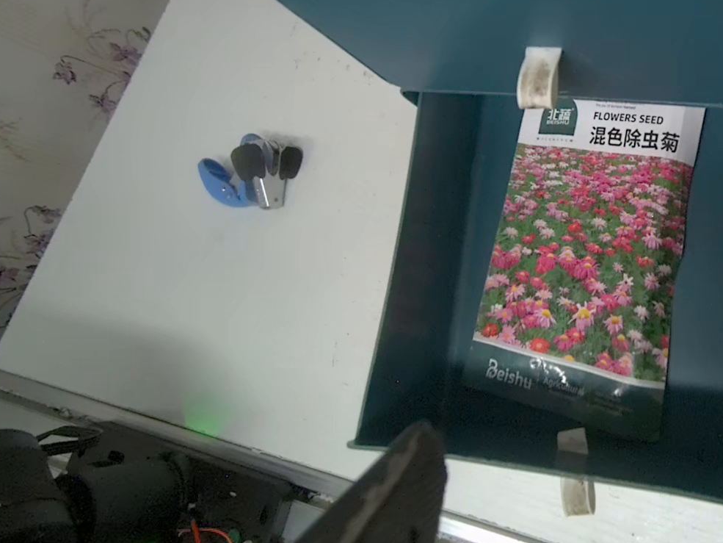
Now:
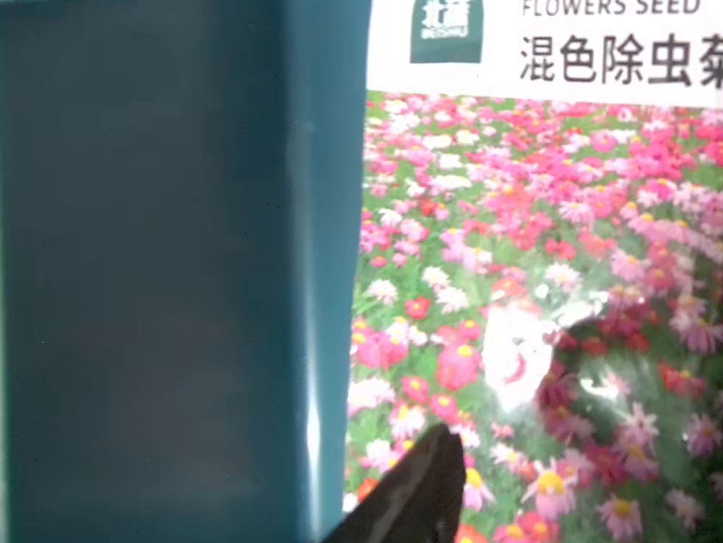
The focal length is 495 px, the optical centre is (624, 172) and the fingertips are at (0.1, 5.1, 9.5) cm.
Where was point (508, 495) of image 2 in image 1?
[562, 320]
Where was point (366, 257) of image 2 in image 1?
[505, 216]
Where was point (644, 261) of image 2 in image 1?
[633, 215]
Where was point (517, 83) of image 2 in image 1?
[588, 144]
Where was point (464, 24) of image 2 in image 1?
[568, 119]
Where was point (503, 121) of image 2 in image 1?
[580, 159]
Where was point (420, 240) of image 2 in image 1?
[534, 208]
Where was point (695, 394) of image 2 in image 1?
[649, 265]
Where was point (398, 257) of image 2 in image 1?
[521, 216]
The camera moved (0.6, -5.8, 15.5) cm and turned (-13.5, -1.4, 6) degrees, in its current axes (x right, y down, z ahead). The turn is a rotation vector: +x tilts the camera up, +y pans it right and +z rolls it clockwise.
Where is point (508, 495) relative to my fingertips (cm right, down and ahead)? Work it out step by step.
Match in image 1: (562, 320)
Lens distortion: small
Corrected for the turn = (562, 320) rotated by (13.5, 1.4, -6) degrees = (586, 204)
Shift in y = 204 - 495 = -291 px
Pixels from centre = 204 - 172 = 32 px
Depth = (focal length · move down - pixels from centre · move ahead) / shift = (495 · (-5.8) - 32 · 15.5) / (-291) = (-2871 - 496) / (-291) = -3367 / (-291) = 11.6 cm
Right of the camera ≈ -2.7 cm
Down from the camera ≈ 7.1 cm
From the fingertips = (right, down, depth) - fingertips = (-2.7, 7.1, 11.6) - (0.1, 5.1, 9.5) = (-2.8, 2.0, 2.1) cm
Between the fingers? no
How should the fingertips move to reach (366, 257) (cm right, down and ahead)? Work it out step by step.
Match in image 1: (505, 216)
Lens distortion: small
Corrected for the turn = (505, 216) rotated by (13.5, 1.4, -6) degrees = (516, 111)
Shift in x = 516 - 366 = 150 px
Pixels from centre = 516 - 624 = -108 px
Depth = (focal length · move right - pixels from centre · move ahead) / shift = (495 · 0.6 - (-108) · 15.5) / 150 = (297 - (-1674)) / 150 = 1971 / 150 = 13.1 cm
Right of the camera ≈ -6.8 cm
Down from the camera ≈ 2.1 cm
From the fingertips = (right, down, depth) - fingertips = (-6.8, 2.1, 13.1) - (0.1, 5.1, 9.5) = (-6.9, -3.0, 3.6) cm
Between the fingers? no
